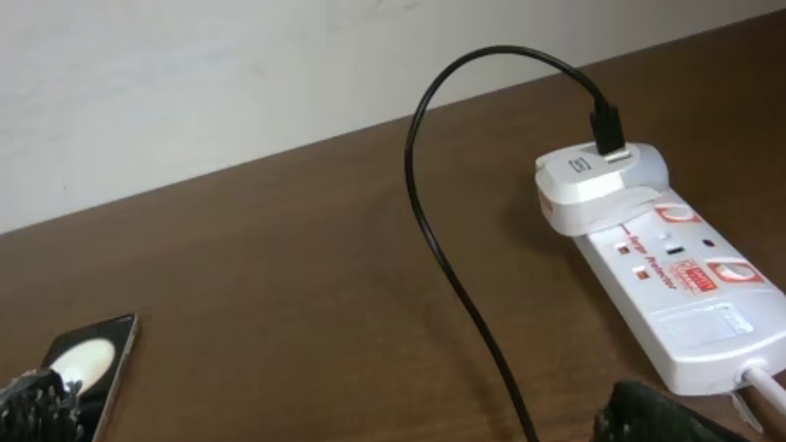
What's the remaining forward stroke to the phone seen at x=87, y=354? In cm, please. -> 24.7cm
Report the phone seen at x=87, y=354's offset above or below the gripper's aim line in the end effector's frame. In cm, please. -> 20.0cm down
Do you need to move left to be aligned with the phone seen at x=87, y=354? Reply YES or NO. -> YES
